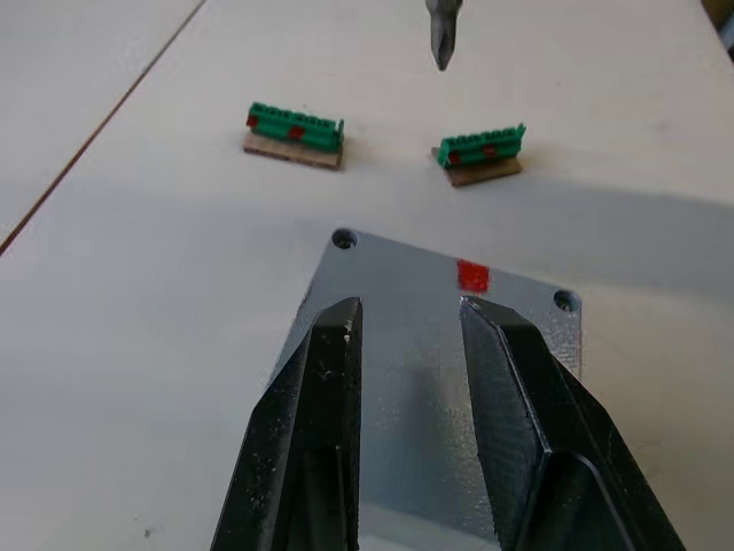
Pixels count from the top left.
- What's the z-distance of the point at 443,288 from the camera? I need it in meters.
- 0.130 m
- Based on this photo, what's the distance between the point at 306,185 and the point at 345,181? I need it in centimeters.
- 2.0 cm
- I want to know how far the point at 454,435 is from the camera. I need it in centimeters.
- 10.2 cm
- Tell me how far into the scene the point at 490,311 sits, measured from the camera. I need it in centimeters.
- 8.9 cm
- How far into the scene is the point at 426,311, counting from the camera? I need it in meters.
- 0.126 m
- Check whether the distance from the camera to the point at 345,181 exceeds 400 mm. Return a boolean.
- false
